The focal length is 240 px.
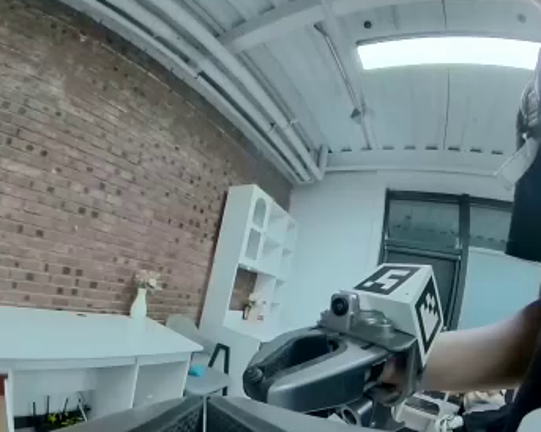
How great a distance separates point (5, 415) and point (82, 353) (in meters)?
0.36

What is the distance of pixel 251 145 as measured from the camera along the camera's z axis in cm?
250.3

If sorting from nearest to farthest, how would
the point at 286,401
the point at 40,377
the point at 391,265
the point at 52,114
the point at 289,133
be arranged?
the point at 286,401, the point at 391,265, the point at 40,377, the point at 52,114, the point at 289,133

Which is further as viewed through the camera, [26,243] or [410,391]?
[26,243]

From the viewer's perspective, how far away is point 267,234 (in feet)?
7.02

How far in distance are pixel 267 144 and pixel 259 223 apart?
0.88 m

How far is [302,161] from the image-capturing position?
2.78 meters

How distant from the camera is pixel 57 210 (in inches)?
36.72

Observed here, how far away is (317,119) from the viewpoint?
2.65m

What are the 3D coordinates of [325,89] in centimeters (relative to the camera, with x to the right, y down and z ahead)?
(52.6, -114.7, 222.1)

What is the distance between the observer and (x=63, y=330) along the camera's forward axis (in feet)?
2.18

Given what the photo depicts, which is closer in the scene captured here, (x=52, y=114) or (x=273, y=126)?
(x=52, y=114)

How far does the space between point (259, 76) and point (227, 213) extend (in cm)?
122.7

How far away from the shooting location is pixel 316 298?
2539mm

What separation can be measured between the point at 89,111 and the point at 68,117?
0.431 ft

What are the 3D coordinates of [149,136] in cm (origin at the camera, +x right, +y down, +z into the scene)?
(-75.8, -56.5, 146.7)

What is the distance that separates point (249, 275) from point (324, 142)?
71.79 inches

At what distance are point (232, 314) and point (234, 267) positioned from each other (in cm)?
60.5

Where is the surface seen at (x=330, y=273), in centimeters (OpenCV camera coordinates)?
(66.5, 59.8, 261.7)

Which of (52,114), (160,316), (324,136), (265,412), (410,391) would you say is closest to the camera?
(265,412)

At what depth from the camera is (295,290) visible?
2646 millimetres

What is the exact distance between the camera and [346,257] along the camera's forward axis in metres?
2.64

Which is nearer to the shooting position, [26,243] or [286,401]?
[286,401]
